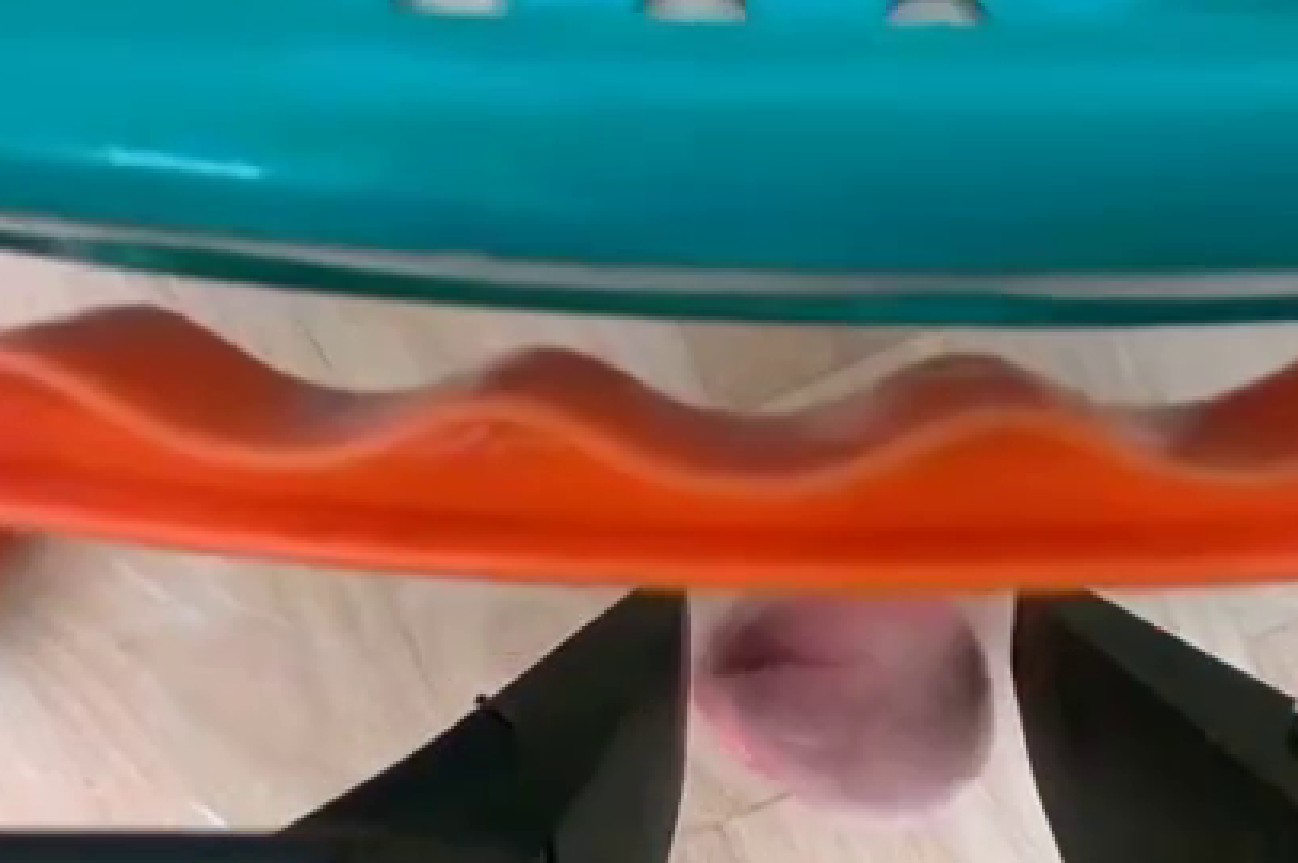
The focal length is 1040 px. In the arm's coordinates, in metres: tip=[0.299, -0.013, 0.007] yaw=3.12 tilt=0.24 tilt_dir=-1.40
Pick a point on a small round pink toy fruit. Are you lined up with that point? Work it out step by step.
Small round pink toy fruit: pixel (839, 698)
Going straight down, the gripper lands at: (842, 583)
Error right in the image ≈ -0.001 m
Error up in the image ≈ -0.013 m
Image right, in the arm's axes = (cos(yaw), sin(yaw)) = (cos(3.12), sin(3.12)) = (-1.000, 0.022)
Image up, in the arm's axes = (-sin(yaw), cos(yaw)) = (-0.022, -1.000)
Move = error right × image right + error up × image up = -0.001 × (-1.000, 0.022) + (-0.013) × (-0.022, -1.000) = (0.001, 0.013) m
Goal = tip + move = (0.299, -0.013) + (0.001, 0.013) = (0.300, 0.000) m
Distance to move = √(0.001² + 0.013²) = 0.013 m
Lined up (within 0.02 m)? 0.013 < 0.02, so yes
